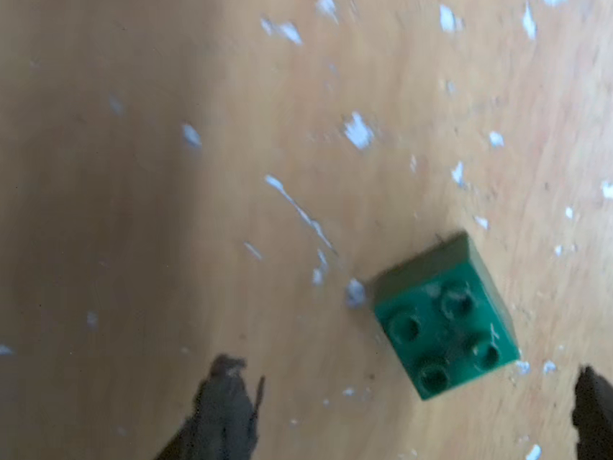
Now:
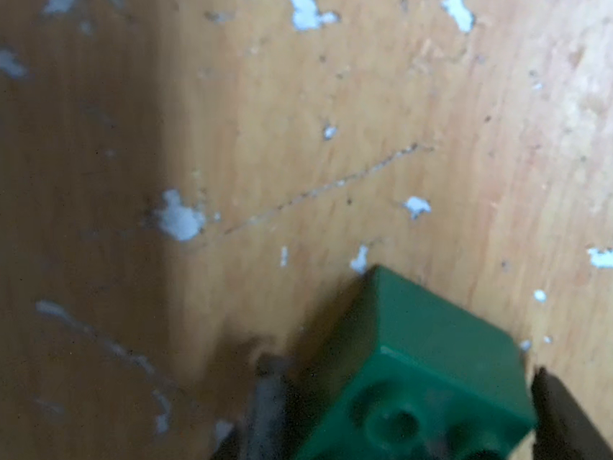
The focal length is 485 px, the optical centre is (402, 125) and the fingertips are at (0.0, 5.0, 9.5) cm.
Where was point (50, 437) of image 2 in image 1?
[249, 275]
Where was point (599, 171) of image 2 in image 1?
[608, 129]
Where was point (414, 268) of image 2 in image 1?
[490, 181]
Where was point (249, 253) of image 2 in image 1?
[393, 158]
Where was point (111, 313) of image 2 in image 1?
[307, 190]
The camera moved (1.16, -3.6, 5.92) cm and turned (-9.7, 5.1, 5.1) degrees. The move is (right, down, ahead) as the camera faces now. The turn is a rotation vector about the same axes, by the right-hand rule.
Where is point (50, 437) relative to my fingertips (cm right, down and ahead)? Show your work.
Same point in image 1: (249, 275)
Lens distortion: small
Without the rotation = (249, 275) rotated by (9.7, -5.1, -5.1) degrees = (218, 207)
Disparity in y = 207 − 437 = -230 px
Pixels from centre = 207 − 125 = 82 px
Depth = (focal length × move down − pixels from centre × move ahead) ÷ disparity = (485 × (-3.6) − 82 × 5.92) ÷ (-230) = (-1746 − 485.44) ÷ (-230) = -2231.44 ÷ (-230) = 9.7 cm
Right of the camera ≈ -7.1 cm
Down from the camera ≈ 5.9 cm
Offset = (right, down, depth) − fingertips = (-7.1, 5.9, 9.7) − (0.0, 5.0, 9.5) = (-7.1, 0.9, 0.2) cm
Is that point where the fingertips would close? no
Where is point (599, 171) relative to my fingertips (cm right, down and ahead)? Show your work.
Same point in image 1: (608, 129)
Lens distortion: small
Without the rotation = (608, 129) rotated by (9.7, -5.1, -5.1) degrees = (557, 31)
Disparity in y = 31 − 171 = -140 px
Pixels from centre = 31 − 125 = -94 px
Depth = (focal length × move down − pixels from centre × move ahead) ÷ disparity = (485 × (-3.6) − (-94) × 5.92) ÷ (-140) = (-1746 − (-556.48)) ÷ (-140) = -1189.52 ÷ (-140) = 8.5 cm
Right of the camera = (x − centre x) × depth ÷ focal length = (599 − 402) × 8.5 ÷ 485 = 3.5 cm
Down from the camera = (y − centre y) × depth ÷ focal length = (171 − 125) × 8.5 ÷ 485 = 0.8 cm
Offset = (right, down, depth) − fingertips = (3.5, 0.8, 8.5) − (0.0, 5.0, 9.5) = (3.5, -4.2, -1.0) cm
Is that point where the fingertips would close? no
